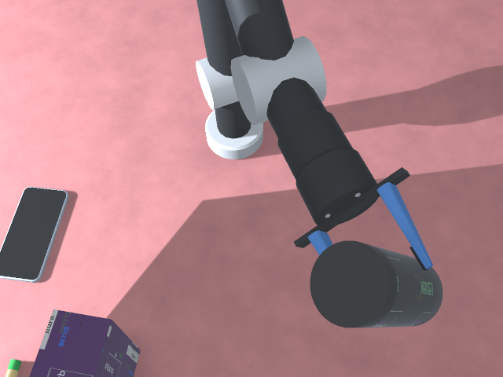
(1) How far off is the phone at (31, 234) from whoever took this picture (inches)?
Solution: 31.7 inches.
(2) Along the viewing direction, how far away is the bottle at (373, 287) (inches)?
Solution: 14.3 inches.
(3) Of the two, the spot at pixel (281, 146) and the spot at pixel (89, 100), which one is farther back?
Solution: The spot at pixel (89, 100).
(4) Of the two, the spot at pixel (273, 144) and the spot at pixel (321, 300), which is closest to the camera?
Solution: The spot at pixel (321, 300).
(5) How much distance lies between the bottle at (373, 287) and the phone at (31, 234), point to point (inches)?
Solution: 23.9 inches.
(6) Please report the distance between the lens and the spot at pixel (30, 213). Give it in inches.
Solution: 32.3 inches.
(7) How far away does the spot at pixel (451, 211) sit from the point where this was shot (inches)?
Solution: 32.2 inches.
